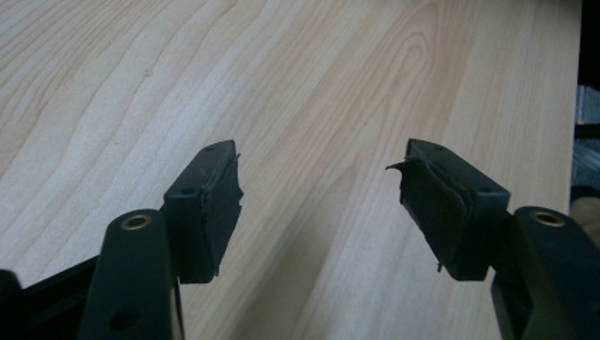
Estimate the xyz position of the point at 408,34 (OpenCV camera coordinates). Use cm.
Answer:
(7.3, -9.1, 20.6)

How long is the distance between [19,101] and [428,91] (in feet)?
0.691

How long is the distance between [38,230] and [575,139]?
30.1 centimetres

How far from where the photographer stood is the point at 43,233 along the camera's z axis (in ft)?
0.384

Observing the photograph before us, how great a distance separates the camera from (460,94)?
0.632ft

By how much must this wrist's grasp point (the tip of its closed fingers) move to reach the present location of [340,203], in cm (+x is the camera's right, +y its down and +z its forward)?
(1.4, 2.0, 3.9)

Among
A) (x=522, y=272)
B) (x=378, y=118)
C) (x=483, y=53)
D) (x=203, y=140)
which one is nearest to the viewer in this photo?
(x=522, y=272)

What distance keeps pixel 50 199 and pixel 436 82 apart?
0.210 meters

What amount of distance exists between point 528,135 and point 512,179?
3.8cm

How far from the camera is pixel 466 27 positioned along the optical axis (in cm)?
22.2

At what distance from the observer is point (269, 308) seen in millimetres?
123

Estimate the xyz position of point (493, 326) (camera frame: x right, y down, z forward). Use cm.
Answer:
(8.8, 7.1, 13.8)

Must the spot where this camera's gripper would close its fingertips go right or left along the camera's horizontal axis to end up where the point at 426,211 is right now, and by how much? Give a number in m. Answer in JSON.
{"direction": "right", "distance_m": 0.034}

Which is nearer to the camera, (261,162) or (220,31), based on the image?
(261,162)

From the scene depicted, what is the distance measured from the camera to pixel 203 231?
0.250 ft

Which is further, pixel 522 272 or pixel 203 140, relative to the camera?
pixel 203 140

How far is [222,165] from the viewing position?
0.295ft

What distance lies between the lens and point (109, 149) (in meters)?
0.135

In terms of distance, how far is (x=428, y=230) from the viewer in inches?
3.64

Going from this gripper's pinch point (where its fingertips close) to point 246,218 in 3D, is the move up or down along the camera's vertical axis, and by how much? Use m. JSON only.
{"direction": "down", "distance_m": 0.026}

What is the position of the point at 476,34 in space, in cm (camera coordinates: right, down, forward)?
(12.7, -9.8, 22.1)

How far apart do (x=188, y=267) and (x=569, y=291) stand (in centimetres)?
8.0

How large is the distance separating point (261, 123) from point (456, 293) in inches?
4.84

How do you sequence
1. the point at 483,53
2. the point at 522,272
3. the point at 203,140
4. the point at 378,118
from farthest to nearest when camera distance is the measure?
the point at 483,53 > the point at 378,118 > the point at 203,140 > the point at 522,272

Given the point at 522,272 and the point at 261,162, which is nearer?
the point at 522,272

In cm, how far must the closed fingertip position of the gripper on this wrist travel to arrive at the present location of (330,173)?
4.6

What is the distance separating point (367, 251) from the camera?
0.140m
